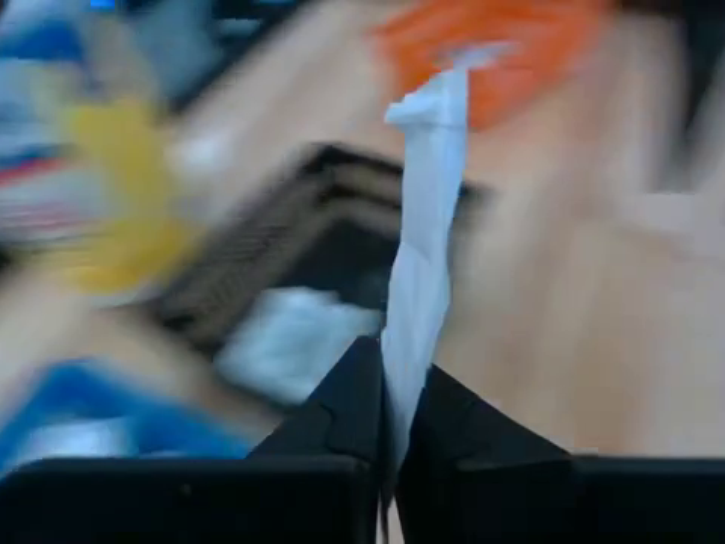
Operator: Is the spot at column 663, row 222 at a shallower depth than the spot at column 571, row 426?
Robot: no
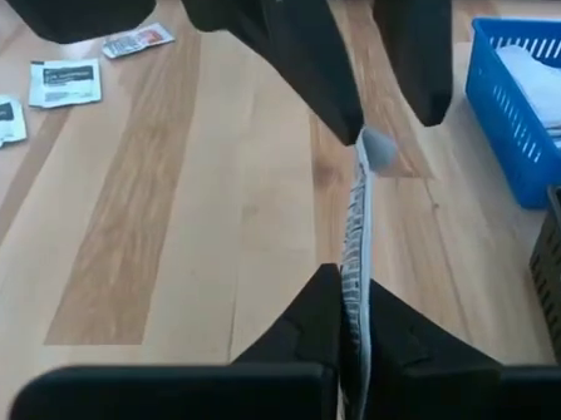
Operator: Is the spot at column 98, row 97 at a shallower depth than the spot at column 497, row 261?
Robot: no
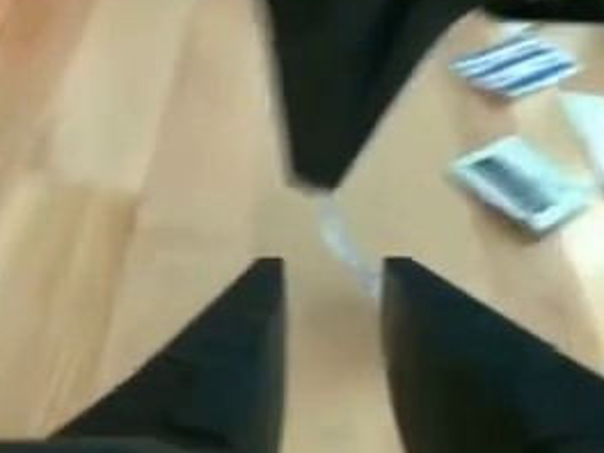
Operator: Is the spot at column 584, row 319 at a shallower depth than the spot at column 326, row 428?
Robot: no
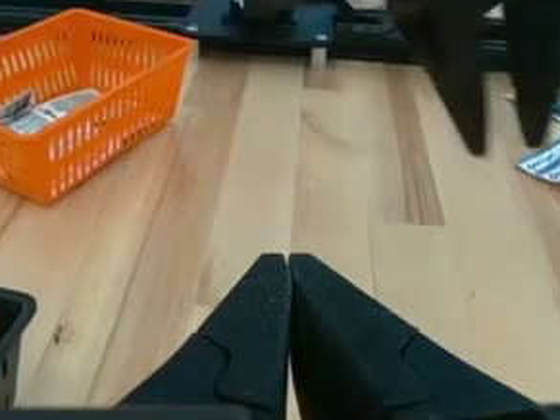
Operator: Is the spot at column 297, row 81 at a shallower depth than the spot at column 410, row 180?
Robot: no
